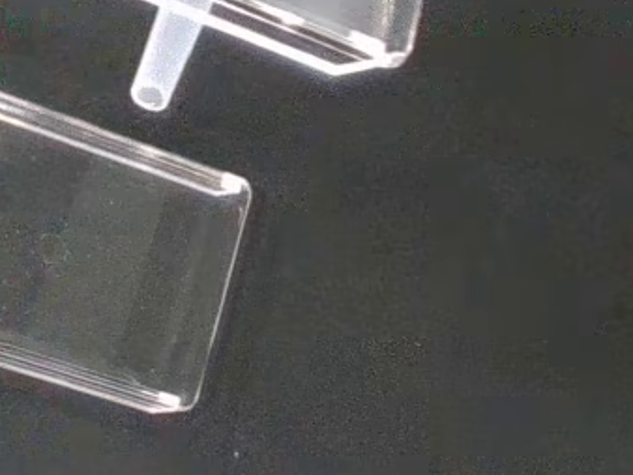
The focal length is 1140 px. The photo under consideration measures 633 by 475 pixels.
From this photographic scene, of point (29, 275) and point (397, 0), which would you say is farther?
point (29, 275)

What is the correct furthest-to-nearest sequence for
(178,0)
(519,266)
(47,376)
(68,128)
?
(519,266) → (68,128) → (47,376) → (178,0)

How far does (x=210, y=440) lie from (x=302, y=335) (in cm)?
5.4

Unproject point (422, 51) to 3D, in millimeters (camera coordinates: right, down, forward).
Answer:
(45, -80, 497)

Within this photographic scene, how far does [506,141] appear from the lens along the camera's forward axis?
0.49 meters

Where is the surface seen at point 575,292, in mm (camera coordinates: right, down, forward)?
(105, 23, 464)

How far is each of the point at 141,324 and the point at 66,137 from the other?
0.252ft

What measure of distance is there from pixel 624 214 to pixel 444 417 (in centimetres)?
13.6

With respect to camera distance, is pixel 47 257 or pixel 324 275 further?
pixel 324 275

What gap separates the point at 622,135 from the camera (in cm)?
51.3

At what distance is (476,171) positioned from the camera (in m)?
0.48

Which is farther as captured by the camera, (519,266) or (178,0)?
(519,266)

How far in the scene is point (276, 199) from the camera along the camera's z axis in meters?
0.44

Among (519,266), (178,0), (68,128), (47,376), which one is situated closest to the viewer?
(178,0)

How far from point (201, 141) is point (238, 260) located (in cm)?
5.2

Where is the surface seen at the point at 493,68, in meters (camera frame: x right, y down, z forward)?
(0.077, -0.074, 0.506)

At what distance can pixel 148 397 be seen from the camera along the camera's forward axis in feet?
1.26

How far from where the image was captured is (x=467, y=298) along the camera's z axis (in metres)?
0.45

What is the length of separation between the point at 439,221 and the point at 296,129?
0.221ft

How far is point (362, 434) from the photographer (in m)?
0.40

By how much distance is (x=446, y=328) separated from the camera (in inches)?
17.15

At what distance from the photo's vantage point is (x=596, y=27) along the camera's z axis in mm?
539

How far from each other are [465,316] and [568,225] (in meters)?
0.07
